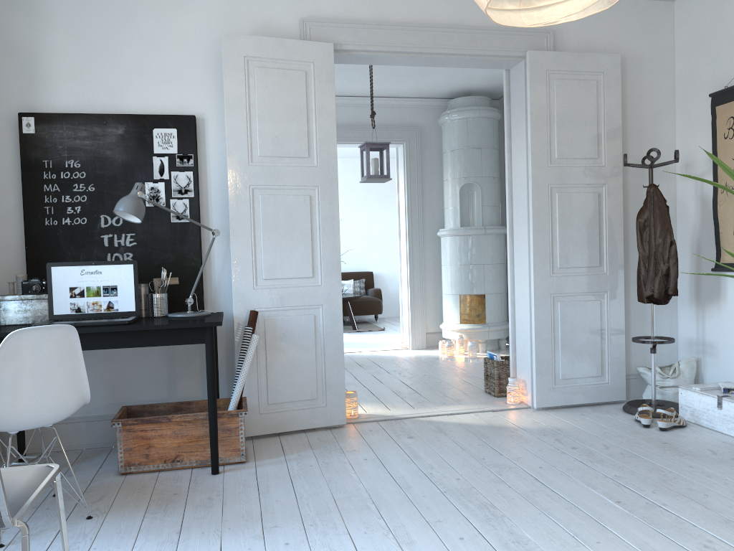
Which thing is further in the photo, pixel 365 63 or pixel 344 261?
pixel 344 261

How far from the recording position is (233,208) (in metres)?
3.66

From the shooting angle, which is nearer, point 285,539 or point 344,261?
point 285,539

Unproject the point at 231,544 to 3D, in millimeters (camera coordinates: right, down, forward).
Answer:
(-498, 950, 2344)

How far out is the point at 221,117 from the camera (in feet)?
12.4

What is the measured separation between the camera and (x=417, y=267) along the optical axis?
718cm

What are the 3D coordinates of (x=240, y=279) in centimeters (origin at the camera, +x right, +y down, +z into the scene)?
(-73, -4, 368)

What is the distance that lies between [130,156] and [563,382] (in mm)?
3057

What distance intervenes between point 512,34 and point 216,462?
125 inches

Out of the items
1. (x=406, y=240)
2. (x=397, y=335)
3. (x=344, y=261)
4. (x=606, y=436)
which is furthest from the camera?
(x=344, y=261)

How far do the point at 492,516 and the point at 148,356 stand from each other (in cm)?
223

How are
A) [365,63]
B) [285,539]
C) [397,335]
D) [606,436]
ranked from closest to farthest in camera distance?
[285,539] < [606,436] < [365,63] < [397,335]

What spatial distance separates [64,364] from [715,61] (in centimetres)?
413

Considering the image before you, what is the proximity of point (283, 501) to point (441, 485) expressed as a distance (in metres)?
0.71

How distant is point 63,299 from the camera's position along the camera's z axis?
329 centimetres

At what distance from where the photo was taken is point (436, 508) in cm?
262

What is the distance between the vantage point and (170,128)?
3.68 metres

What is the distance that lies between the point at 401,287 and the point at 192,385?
3.97 m

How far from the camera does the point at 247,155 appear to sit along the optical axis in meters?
3.67

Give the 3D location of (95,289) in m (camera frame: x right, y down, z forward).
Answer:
(-1.42, 0.01, 3.32)

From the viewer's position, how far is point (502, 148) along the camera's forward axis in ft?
24.3

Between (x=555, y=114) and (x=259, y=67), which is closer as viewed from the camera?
(x=259, y=67)

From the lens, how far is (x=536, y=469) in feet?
10.0
